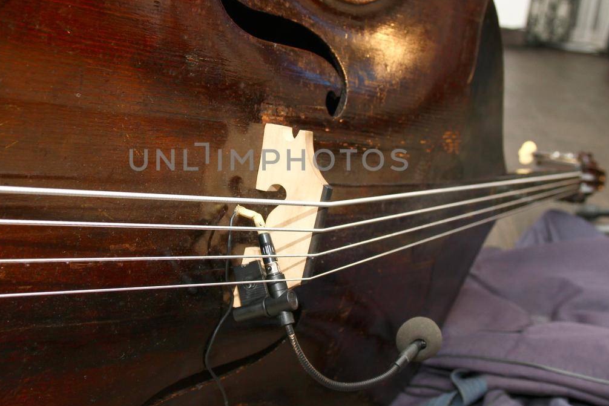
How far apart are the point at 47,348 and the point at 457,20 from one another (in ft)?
2.00

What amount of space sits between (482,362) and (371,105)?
0.43 m

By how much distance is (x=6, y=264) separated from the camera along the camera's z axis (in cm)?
50

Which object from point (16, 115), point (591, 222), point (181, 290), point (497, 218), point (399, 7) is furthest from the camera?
point (591, 222)

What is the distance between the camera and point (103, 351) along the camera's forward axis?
58cm

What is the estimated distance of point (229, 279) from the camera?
2.16 ft

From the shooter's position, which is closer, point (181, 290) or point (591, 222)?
point (181, 290)

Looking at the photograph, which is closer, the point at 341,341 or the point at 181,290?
the point at 181,290

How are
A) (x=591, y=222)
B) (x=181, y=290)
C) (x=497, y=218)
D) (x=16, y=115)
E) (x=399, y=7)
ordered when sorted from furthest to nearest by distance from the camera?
(x=591, y=222)
(x=497, y=218)
(x=399, y=7)
(x=181, y=290)
(x=16, y=115)

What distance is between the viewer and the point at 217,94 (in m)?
0.61

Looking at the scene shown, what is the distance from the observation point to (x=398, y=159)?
32.4 inches

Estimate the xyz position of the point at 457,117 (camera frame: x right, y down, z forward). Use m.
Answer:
(0.19, -0.11, 0.92)

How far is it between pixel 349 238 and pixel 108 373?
0.95ft

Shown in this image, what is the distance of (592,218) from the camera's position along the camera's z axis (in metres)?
1.64

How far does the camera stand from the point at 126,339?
1.93 ft

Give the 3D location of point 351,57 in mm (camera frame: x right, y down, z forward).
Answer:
(48, -149, 736)

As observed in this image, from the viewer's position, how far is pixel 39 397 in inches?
21.6

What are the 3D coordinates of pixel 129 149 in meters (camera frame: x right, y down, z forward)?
(-0.14, -0.04, 0.55)

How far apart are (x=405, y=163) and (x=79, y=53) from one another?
43 centimetres

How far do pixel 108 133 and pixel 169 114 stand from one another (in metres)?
0.06

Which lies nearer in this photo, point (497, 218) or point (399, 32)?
point (399, 32)

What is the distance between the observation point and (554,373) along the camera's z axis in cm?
98

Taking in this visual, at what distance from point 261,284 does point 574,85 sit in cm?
250
